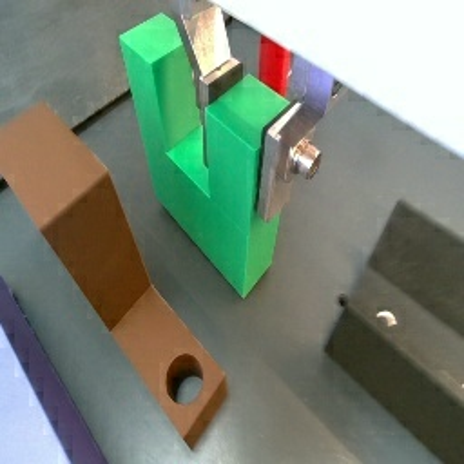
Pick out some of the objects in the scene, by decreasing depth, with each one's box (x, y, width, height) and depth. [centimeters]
- red block: [259, 36, 33, 60]; 20.1 cm
- black metal bracket: [326, 203, 138, 261]; 17.4 cm
- purple block: [0, 277, 107, 187]; 12.9 cm
- brown bracket: [0, 103, 227, 343]; 10.9 cm

